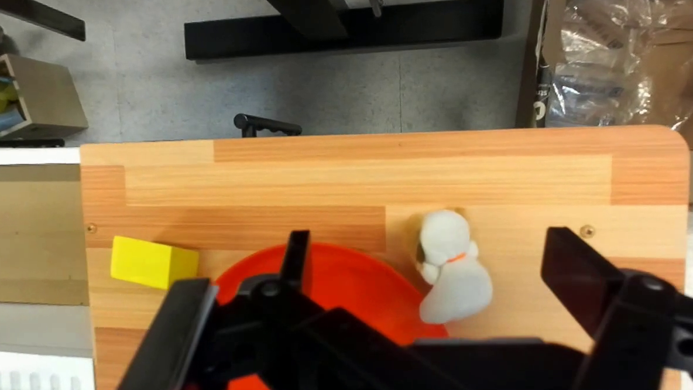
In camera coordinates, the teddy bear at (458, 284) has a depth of 0.24 m.
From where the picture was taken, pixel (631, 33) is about 0.72 m away.
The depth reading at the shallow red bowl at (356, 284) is 0.28 m.
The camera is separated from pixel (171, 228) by 0.31 m.
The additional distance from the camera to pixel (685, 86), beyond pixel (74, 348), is 0.37 m.
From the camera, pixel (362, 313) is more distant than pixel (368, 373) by 0.21 m.
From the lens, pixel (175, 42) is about 0.91 m away.
